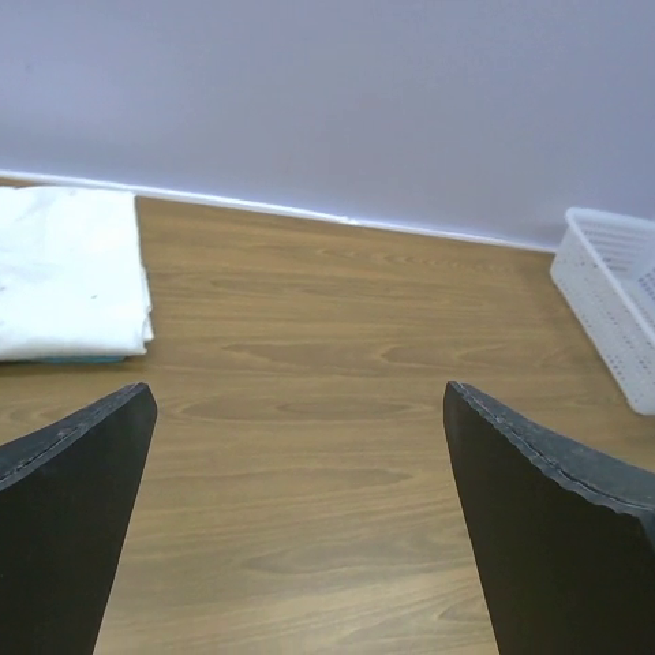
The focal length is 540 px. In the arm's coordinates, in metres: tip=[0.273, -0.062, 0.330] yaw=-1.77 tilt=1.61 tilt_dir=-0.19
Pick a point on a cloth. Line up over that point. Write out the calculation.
Cloth: pixel (4, 273)
Spot straight below the gripper: (169, 641)
Error right in the picture ≈ -0.199 m
Error up in the picture ≈ 0.272 m
Picture right, in the arm's axes = (cos(yaw), sin(yaw)) = (cos(-1.77), sin(-1.77)) = (-0.198, -0.980)
Picture up, in the arm's axes = (-sin(yaw), cos(yaw)) = (0.980, -0.198)
Move = error right * picture right + error up * picture up = -0.199 * (-0.198, -0.980) + 0.272 * (0.980, -0.198) = (0.306, 0.141) m
Goal = tip + move = (0.273, -0.062) + (0.306, 0.141) = (0.579, 0.079) m
Distance to move = sqrt(0.306^2 + 0.141^2) = 0.337 m
Already lined up (within 0.02 m)? 0.337 >= 0.02, so no
